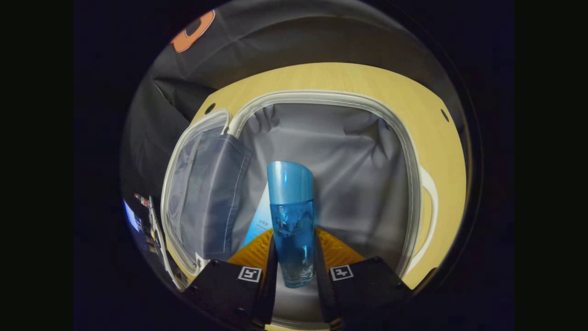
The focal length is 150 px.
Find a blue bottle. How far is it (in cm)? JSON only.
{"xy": [291, 216], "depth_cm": 11.4}
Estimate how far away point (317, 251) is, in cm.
10.3
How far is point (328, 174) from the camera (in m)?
0.192
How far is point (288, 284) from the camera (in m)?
0.117
